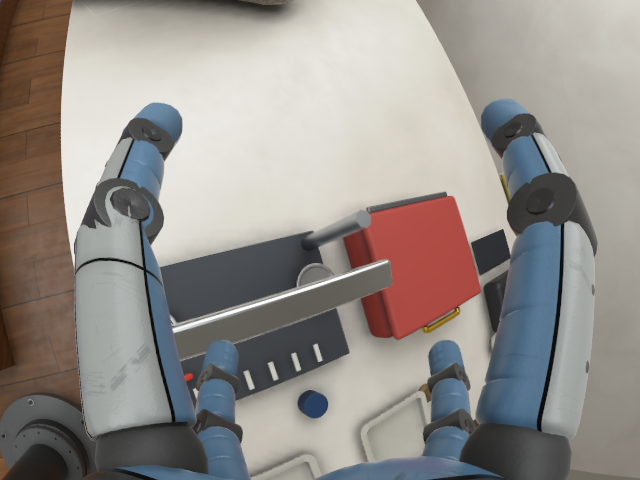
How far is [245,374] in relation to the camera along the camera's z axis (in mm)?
453

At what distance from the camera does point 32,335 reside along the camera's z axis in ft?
2.820

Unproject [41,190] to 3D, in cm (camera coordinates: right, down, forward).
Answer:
(-108.1, -19.2, 96.6)

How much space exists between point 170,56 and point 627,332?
2032mm

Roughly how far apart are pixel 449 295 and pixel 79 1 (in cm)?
98.0

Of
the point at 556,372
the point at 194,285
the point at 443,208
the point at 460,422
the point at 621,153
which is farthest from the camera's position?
the point at 621,153

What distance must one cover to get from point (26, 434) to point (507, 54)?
2.634 metres

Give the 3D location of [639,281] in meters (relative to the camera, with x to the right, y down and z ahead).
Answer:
(1.469, 0.191, 1.021)

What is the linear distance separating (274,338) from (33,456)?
956 millimetres

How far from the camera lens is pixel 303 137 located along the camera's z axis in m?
0.620

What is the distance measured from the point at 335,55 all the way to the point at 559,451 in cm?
82.7

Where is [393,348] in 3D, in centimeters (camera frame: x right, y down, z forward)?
(14.4, 21.3, 61.9)

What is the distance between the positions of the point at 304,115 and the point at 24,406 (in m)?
1.331

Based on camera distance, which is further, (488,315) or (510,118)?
(488,315)

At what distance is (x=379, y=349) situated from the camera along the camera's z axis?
1.981 ft

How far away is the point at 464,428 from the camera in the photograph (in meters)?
0.108

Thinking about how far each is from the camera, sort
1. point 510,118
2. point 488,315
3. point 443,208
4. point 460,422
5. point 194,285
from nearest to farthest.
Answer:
point 510,118 → point 460,422 → point 194,285 → point 443,208 → point 488,315

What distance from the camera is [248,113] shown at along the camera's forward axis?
576 millimetres

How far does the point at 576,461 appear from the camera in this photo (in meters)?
1.310

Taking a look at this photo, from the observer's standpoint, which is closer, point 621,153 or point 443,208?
point 443,208

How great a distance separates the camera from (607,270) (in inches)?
46.01

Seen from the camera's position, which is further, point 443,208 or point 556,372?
point 443,208

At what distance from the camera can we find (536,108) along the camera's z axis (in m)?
1.325
